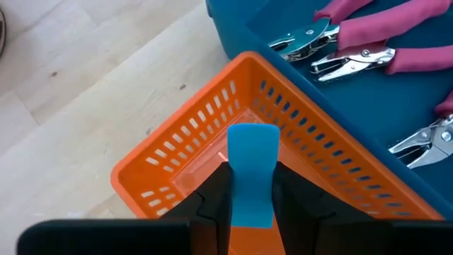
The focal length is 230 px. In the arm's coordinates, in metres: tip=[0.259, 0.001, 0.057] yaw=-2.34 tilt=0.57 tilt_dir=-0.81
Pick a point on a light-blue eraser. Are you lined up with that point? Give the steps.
Light-blue eraser: pixel (252, 137)
Going straight down, the gripper lands at: (249, 169)
Offset right in the picture ≈ -0.001 m
Offset up in the picture ≈ 0.011 m
Picture right, in the arm's axes = (cos(yaw), sin(yaw)) = (cos(-2.34), sin(-2.34)) = (-0.696, -0.718)
Picture up, in the arm's axes = (-sin(yaw), cos(yaw)) = (0.718, -0.696)
Move = offset right × picture right + offset up × picture up = -0.001 × (-0.696, -0.718) + 0.011 × (0.718, -0.696) = (0.009, -0.007) m
Target = tip + move = (0.259, 0.001) + (0.009, -0.007) = (0.268, -0.006) m
Length of the move = √(0.009² + (-0.007)²) = 0.011 m
Lined up (within 0.02 m)? 0.011 < 0.02, so yes
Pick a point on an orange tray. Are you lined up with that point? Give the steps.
Orange tray: pixel (250, 95)
Going straight down, the gripper lands at: (249, 169)
Offset right in the picture ≈ 0.008 m
Offset up in the picture ≈ 0.058 m
Picture right, in the arm's axes = (cos(yaw), sin(yaw)) = (cos(-2.34), sin(-2.34)) = (-0.696, -0.718)
Picture up, in the arm's axes = (-sin(yaw), cos(yaw)) = (0.718, -0.696)
Move = offset right × picture right + offset up × picture up = 0.008 × (-0.696, -0.718) + 0.058 × (0.718, -0.696) = (0.036, -0.046) m
Target = tip + move = (0.259, 0.001) + (0.036, -0.046) = (0.295, -0.045) m
Length of the move = √(0.036² + (-0.046)²) = 0.058 m
Lined up (within 0.02 m)? 0.058 ≥ 0.02, so no
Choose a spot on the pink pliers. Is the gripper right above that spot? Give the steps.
Pink pliers: pixel (362, 54)
Going straight down, the gripper lands at: (249, 169)
Offset right in the picture ≈ 0.102 m
Offset up in the picture ≈ 0.096 m
Picture right, in the arm's axes = (cos(yaw), sin(yaw)) = (cos(-2.34), sin(-2.34)) = (-0.696, -0.718)
Picture up, in the arm's axes = (-sin(yaw), cos(yaw)) = (0.718, -0.696)
Move = offset right × picture right + offset up × picture up = 0.102 × (-0.696, -0.718) + 0.096 × (0.718, -0.696) = (-0.002, -0.140) m
Target = tip + move = (0.259, 0.001) + (-0.002, -0.140) = (0.257, -0.139) m
Length of the move = √((-0.002)² + (-0.140)²) = 0.140 m
Lined up (within 0.02 m)? 0.140 ≥ 0.02, so no
